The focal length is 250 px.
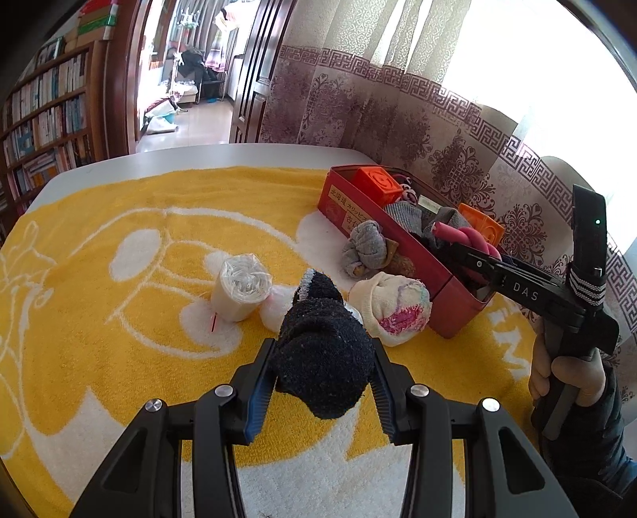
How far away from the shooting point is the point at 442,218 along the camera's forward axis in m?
0.242

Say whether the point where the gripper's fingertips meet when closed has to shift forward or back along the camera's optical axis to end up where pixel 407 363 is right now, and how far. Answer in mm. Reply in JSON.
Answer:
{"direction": "forward", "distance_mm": 63}

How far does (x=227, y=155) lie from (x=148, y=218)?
22.9cm

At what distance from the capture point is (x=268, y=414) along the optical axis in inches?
5.55

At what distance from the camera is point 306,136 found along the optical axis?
524 mm

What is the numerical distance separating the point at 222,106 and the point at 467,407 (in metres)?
4.443

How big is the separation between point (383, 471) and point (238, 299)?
154mm

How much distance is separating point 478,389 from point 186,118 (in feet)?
12.465

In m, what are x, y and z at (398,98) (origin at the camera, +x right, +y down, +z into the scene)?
(0.161, -0.384, 0.394)

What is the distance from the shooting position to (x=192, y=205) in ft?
0.858

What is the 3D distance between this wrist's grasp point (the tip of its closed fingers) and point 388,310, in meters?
0.068

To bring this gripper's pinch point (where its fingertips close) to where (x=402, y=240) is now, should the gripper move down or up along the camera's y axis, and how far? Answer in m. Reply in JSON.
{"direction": "up", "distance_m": 0.074}

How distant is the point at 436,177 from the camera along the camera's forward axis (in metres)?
0.457

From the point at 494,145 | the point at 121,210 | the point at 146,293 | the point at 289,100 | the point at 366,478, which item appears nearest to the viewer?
the point at 366,478

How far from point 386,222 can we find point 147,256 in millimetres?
244

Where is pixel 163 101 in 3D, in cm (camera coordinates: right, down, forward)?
(-190.0, -214.8, 185.8)

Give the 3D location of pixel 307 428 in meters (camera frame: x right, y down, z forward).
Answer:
(-0.010, 0.098, 0.141)

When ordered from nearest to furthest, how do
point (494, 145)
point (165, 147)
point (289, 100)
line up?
point (494, 145), point (289, 100), point (165, 147)

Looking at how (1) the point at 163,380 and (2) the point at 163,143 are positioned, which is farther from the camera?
(2) the point at 163,143

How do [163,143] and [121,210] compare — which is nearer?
[121,210]

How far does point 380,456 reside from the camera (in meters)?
0.135

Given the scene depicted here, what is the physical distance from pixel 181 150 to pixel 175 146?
215.1cm

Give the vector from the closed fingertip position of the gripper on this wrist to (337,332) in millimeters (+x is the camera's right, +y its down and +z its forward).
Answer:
(6, -15, -39)

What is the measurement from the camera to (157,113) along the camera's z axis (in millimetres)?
1877

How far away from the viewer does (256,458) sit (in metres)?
0.118

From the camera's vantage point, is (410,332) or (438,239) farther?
(438,239)

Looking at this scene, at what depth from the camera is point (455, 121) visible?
0.352 metres
